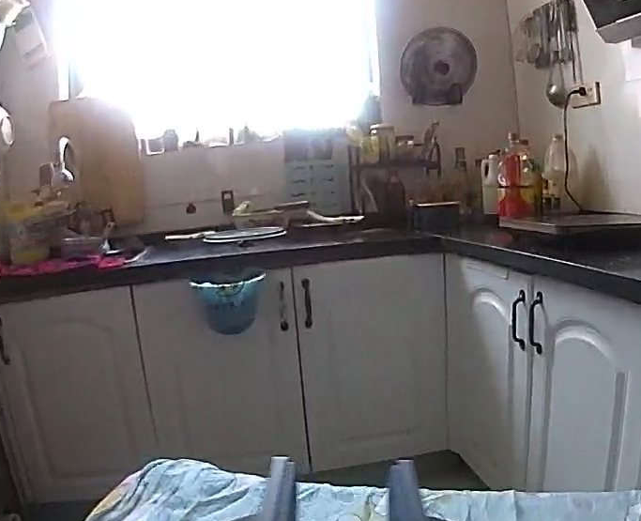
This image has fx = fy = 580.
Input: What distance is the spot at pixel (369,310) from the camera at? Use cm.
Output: 151.3 centimetres.
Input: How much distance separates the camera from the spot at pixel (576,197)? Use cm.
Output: 170.8 centimetres.
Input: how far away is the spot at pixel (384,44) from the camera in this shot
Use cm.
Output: 200.9 centimetres.
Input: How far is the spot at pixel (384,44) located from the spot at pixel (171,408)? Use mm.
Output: 1446 millimetres.
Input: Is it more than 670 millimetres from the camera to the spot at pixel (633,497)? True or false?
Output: False.
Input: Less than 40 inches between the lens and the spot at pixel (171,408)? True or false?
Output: False.
